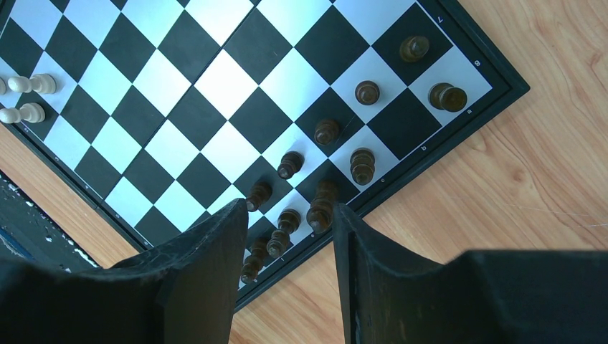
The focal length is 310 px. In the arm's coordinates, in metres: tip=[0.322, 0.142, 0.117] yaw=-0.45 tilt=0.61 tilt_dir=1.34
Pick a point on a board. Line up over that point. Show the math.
Board: pixel (201, 82)
Spot straight below the gripper: (311, 164)
Offset right in the image ≈ -0.081 m
Offset up in the image ≈ 0.059 m
Image right, in the arm's axes = (cos(yaw), sin(yaw)) = (cos(-0.45), sin(-0.45)) = (0.900, -0.435)
Image up, in the arm's axes = (-sin(yaw), cos(yaw)) = (0.435, 0.900)
Move = offset right × image right + offset up × image up = -0.081 × (0.900, -0.435) + 0.059 × (0.435, 0.900) = (-0.047, 0.088) m
New position = tip + move = (0.322, 0.142) + (-0.047, 0.088) = (0.275, 0.230) m
Distance to move = √((-0.047)² + 0.088²) = 0.100 m
Lined up already (within 0.02 m)? 0.100 ≥ 0.02, so no
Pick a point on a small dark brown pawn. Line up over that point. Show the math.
Small dark brown pawn: pixel (368, 89)
Spot straight below the gripper: (311, 164)
Offset right in the image ≈ 0.037 m
Offset up in the image ≈ 0.054 m
Image right, in the arm's axes = (cos(yaw), sin(yaw)) = (cos(-0.45), sin(-0.45)) = (0.900, -0.435)
Image up, in the arm's axes = (-sin(yaw), cos(yaw)) = (0.435, 0.900)
Move = offset right × image right + offset up × image up = 0.037 × (0.900, -0.435) + 0.054 × (0.435, 0.900) = (0.057, 0.033) m
New position = tip + move = (0.322, 0.142) + (0.057, 0.033) = (0.379, 0.175) m
Distance to move = √(0.057² + 0.033²) = 0.066 m
Lined up already (within 0.02 m)? 0.066 ≥ 0.02, so no
